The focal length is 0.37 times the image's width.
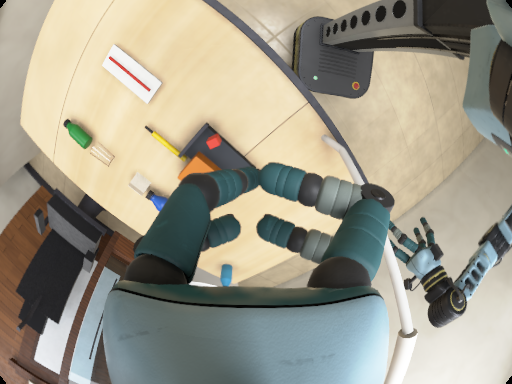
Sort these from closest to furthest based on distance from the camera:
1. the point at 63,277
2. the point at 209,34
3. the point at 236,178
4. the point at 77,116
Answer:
the point at 236,178 < the point at 209,34 < the point at 77,116 < the point at 63,277

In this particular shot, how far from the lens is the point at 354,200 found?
0.071 metres

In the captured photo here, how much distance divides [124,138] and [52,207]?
4.241 ft

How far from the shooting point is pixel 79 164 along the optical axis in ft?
1.589

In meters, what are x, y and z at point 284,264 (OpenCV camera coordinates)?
(0.354, 0.902, 2.226)

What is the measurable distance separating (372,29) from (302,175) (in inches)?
24.19

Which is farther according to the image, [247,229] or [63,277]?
[63,277]

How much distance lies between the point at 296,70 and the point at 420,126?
127.9 cm

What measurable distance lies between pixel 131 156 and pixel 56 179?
221.8cm

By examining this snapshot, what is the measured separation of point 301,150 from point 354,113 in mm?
989

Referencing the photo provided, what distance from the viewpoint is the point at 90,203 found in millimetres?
1281

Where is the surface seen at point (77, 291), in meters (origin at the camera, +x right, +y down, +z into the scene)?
(-1.848, 1.030, 1.139)

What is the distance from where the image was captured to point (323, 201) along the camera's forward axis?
77 millimetres

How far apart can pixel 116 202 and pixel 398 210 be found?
2.478 meters

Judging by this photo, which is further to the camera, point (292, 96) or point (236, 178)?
point (292, 96)

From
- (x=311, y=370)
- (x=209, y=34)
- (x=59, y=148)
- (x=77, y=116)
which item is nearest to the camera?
(x=311, y=370)

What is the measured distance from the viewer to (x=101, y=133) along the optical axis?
431 millimetres

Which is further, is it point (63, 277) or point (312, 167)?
point (63, 277)

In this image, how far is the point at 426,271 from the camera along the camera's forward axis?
0.242m

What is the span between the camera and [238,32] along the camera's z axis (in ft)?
1.036

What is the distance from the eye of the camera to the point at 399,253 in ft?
1.025

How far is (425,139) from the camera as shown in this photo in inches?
48.52

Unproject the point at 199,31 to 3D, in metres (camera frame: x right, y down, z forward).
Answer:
(-0.128, -0.363, 0.307)
